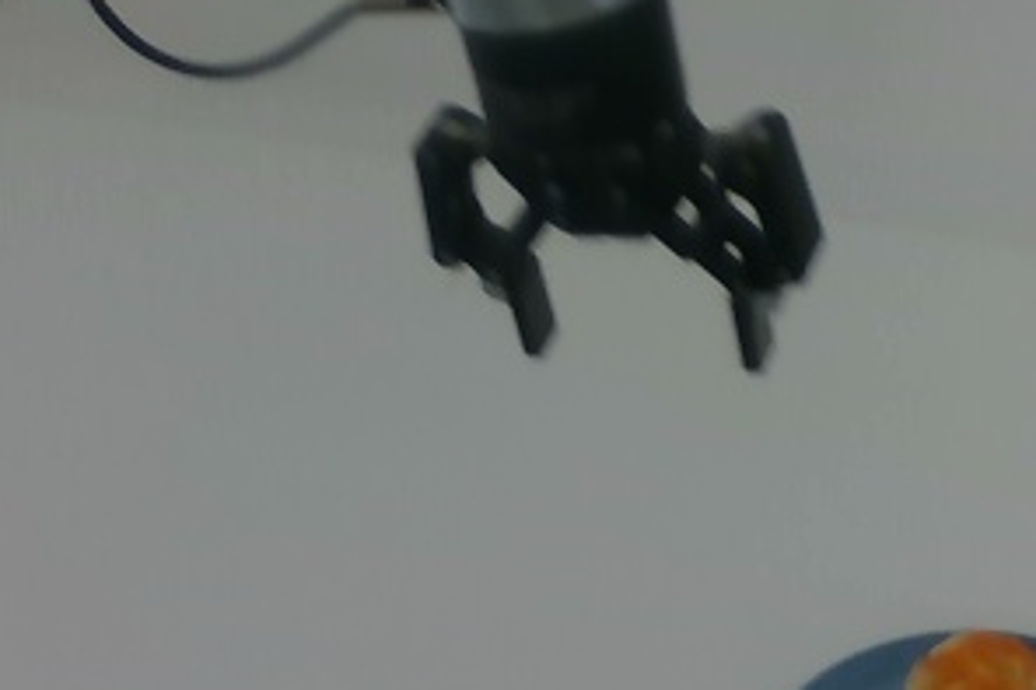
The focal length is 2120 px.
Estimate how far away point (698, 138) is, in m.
0.76
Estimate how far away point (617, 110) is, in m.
0.73
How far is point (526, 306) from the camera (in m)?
0.83
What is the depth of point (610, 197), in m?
0.77
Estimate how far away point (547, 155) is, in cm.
74.1
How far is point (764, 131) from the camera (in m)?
0.75
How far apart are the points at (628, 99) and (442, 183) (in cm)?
10.2
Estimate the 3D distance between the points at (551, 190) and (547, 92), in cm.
5.9
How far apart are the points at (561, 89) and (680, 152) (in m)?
0.06
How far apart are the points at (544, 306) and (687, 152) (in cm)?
11.8
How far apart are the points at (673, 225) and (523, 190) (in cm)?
6.1
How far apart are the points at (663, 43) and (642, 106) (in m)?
0.02
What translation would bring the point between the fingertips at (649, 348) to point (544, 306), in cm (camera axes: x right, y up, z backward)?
-4.1, 1.6, -1.2
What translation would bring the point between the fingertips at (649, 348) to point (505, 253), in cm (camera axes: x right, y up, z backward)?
-5.6, 3.7, 2.0
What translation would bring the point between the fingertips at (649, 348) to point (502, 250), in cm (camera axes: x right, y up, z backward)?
-5.7, 3.8, 2.1
